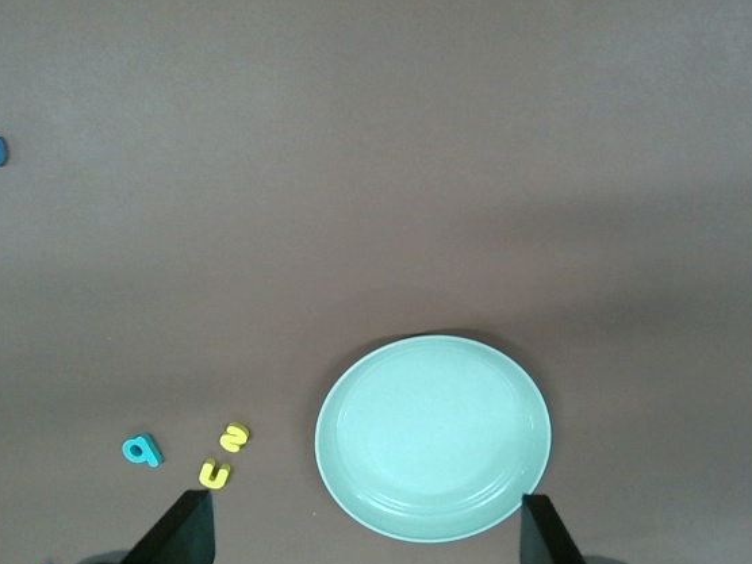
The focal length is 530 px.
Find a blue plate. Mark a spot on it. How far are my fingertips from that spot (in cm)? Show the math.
Where the fingertips would meet: at (371, 505), depth ≈ 16.4 cm
Blue plate: at (434, 426), depth ≈ 45.6 cm
Forward = object depth − fingertip depth = 45.6 − 16.4 = 29.2 cm
Right of the fingertips ≈ 3.6 cm
Down from the fingertips ≈ 3.8 cm
Straight-line distance = √(forward² + right² + down²) = √(29.2² + 3.6² + 3.8²) = 29.7 cm
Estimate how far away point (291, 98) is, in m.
0.377
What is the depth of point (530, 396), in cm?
43.2
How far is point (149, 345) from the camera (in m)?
0.434
